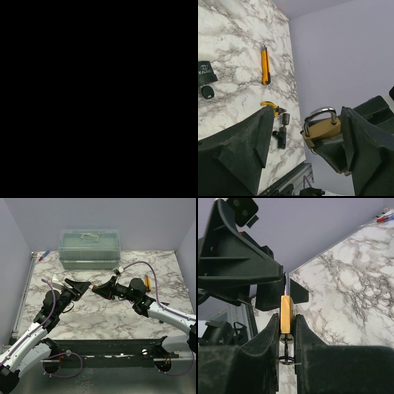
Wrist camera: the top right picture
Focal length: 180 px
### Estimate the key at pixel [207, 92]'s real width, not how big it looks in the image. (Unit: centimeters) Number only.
2.3

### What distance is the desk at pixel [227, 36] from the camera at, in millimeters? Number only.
482

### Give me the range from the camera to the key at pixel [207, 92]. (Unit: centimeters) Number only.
36.9

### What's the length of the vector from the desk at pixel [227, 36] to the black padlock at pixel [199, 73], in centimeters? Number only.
17.2

